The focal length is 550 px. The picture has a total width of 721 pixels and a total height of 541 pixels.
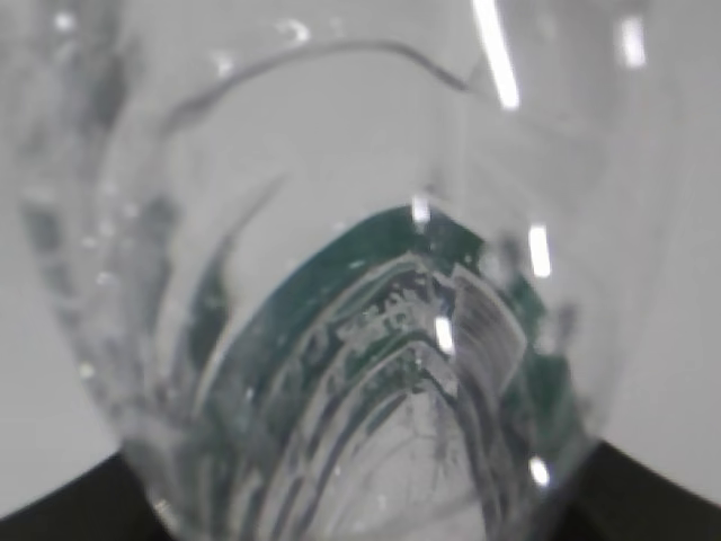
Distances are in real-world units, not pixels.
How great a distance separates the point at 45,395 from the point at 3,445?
0.03 metres

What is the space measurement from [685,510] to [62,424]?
14.75 inches

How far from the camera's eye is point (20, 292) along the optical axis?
0.993ft

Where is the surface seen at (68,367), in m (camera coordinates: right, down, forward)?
(-0.182, 0.073, 0.343)

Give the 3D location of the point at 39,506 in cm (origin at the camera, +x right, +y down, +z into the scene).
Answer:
(-3.8, 3.0, 6.6)

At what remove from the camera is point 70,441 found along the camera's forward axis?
0.36 m

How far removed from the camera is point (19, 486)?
0.34 meters

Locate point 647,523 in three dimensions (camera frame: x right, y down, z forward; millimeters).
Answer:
(31, 29, 60)

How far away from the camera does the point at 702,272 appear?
32.9 cm

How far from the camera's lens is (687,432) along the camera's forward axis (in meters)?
0.32

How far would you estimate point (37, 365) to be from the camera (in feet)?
1.06

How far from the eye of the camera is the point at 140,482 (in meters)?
0.07

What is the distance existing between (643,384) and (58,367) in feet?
1.14

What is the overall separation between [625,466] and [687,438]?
0.963 ft

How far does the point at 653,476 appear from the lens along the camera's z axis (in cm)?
7.1

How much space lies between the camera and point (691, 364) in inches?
12.61
